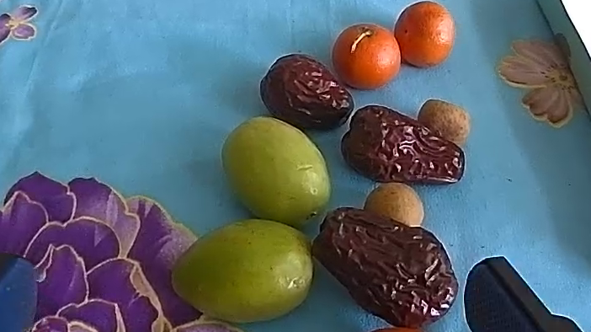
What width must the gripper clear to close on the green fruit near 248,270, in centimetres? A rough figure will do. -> 5 centimetres
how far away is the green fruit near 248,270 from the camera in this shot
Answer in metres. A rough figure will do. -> 0.17 metres
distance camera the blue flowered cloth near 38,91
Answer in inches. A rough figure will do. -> 11 inches
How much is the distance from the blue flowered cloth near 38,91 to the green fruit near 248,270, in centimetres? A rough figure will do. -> 17 centimetres
